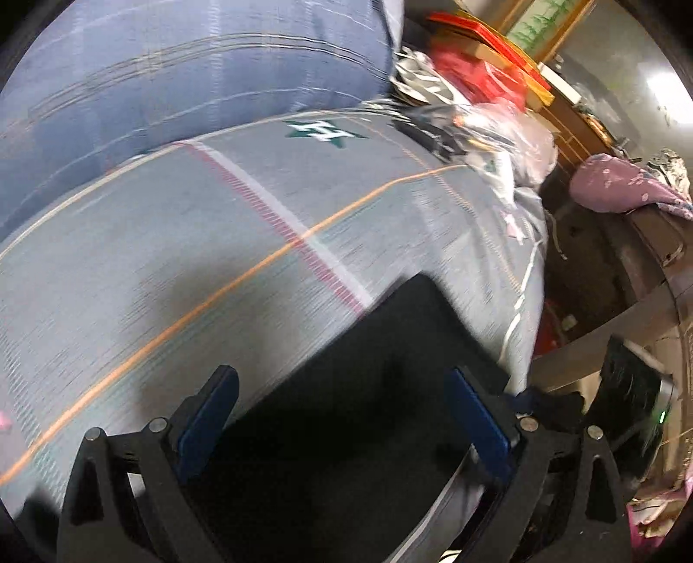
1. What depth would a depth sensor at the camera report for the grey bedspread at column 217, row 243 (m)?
0.166 metres
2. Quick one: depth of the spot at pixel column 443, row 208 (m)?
0.291 metres
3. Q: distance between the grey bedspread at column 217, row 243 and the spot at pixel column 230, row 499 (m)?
0.158 metres
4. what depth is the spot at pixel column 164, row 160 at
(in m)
0.198 metres
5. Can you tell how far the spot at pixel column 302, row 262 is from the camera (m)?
0.182 metres
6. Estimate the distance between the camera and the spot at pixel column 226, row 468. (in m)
0.101 metres
